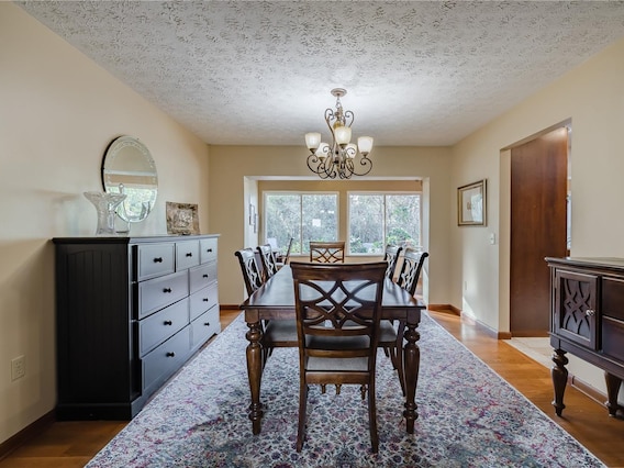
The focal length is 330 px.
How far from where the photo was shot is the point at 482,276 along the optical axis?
12.7 ft

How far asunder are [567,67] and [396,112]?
1.44 meters

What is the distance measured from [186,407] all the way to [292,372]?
0.82 metres

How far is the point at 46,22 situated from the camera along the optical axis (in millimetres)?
2009

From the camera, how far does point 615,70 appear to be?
81.2 inches

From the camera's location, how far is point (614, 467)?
62.2 inches

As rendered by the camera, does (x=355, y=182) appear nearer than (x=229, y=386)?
No

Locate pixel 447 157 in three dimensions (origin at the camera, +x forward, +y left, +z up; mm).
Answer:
(4778, -1987, 1115)

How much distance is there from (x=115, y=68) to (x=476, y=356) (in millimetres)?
3842

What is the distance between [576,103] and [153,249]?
3269 millimetres

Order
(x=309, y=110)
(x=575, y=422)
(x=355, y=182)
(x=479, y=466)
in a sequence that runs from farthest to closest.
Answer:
(x=355, y=182) → (x=309, y=110) → (x=575, y=422) → (x=479, y=466)

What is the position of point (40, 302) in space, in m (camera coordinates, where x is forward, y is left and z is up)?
(2.03, 1.60, -0.40)

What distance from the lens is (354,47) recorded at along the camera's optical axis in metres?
2.17

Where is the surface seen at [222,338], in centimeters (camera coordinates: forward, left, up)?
(356, 94, -111)

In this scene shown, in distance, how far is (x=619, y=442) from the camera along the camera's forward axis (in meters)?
1.77

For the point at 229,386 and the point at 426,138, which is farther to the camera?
the point at 426,138

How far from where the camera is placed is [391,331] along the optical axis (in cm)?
213

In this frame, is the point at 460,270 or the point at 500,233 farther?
the point at 460,270

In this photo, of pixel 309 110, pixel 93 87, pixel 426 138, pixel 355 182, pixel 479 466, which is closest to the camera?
pixel 479 466

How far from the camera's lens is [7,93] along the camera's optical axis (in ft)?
5.96

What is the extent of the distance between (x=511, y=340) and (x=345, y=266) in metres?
2.93

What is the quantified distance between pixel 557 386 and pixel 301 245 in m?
5.01

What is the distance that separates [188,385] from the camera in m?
2.52
